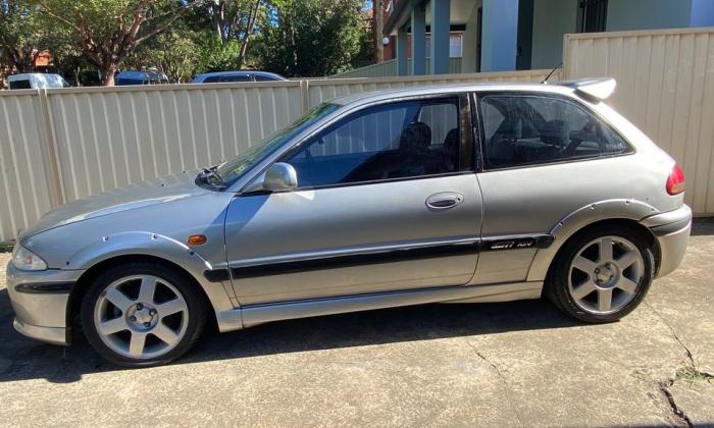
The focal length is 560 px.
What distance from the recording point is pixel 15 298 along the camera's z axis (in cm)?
341

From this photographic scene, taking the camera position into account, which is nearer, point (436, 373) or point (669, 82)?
point (436, 373)

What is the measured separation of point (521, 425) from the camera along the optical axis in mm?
2803

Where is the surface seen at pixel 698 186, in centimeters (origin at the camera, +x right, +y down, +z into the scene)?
(382, -30, 626)

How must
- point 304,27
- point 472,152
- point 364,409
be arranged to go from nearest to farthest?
point 364,409 → point 472,152 → point 304,27

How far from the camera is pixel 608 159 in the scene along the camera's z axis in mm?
3742

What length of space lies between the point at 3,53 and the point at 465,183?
111ft

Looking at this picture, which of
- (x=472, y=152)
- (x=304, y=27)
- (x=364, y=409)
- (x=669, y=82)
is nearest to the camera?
(x=364, y=409)

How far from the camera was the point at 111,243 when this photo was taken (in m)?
3.28

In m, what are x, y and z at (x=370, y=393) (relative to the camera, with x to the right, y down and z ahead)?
(0.08, 1.01, 3.13)

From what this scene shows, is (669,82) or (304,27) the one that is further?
(304,27)

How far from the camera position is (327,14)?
3388 cm

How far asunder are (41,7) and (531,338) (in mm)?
22968

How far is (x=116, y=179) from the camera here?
20.9 ft

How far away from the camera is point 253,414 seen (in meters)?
2.97

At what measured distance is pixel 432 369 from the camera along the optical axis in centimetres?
336

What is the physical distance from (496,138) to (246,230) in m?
1.73

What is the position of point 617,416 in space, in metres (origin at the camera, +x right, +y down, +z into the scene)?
(1.33, 1.03, 2.84)

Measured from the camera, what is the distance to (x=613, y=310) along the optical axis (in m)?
3.83

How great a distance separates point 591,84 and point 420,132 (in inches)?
51.8

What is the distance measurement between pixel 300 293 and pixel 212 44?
107 feet

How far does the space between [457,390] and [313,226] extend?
1262 mm
